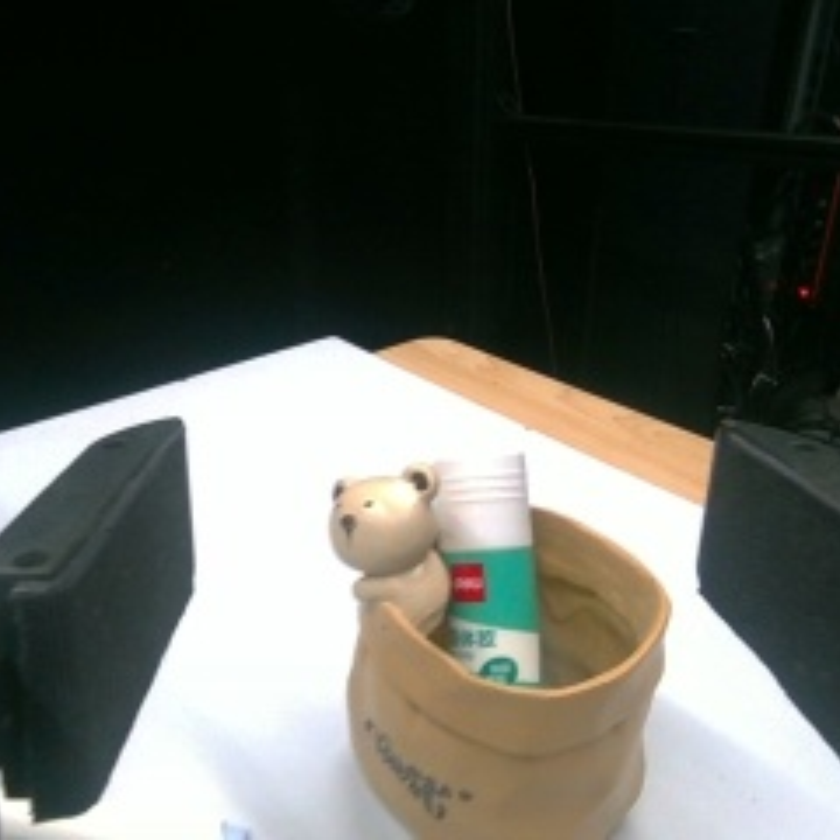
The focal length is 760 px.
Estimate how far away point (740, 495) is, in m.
0.092
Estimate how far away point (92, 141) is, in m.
1.041
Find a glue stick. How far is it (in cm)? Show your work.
Location: (484, 544)
Edges: (452, 576), (532, 568)
Size in pixels = sqrt((532 - 452)**2 + (576 - 568)**2) = 80 px
Real size ~ 2.2 cm
Depth = focal length * real size / size in pixels = 760 * 2.2 / 80 = 20.9 cm
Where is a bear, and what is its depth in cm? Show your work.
Location: (383, 523)
Edges: (340, 558), (434, 546)
Size in pixels = sqrt((434 - 340)**2 + (558 - 546)**2) = 95 px
Real size ~ 2.3 cm
Depth = focal length * real size / size in pixels = 760 * 2.3 / 95 = 18.4 cm
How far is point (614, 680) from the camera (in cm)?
16.6
